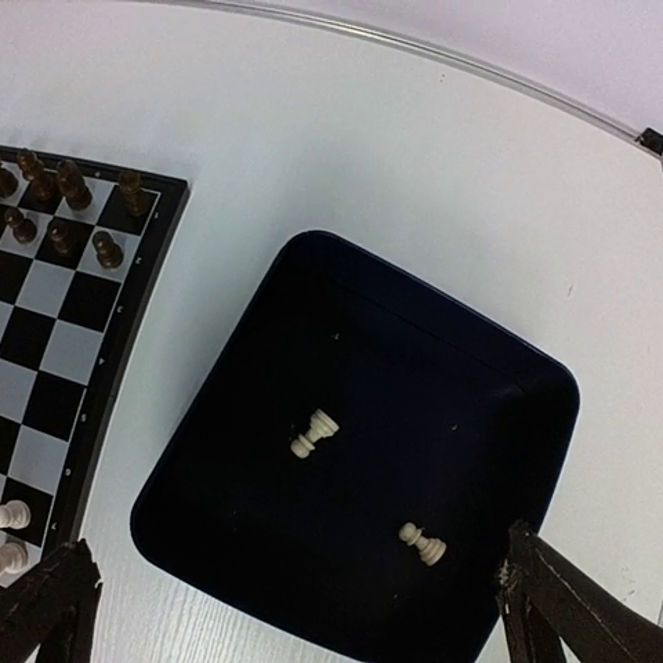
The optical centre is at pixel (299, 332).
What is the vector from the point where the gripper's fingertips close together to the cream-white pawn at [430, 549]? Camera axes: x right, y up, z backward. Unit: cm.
[7.4, -7.0, -14.7]
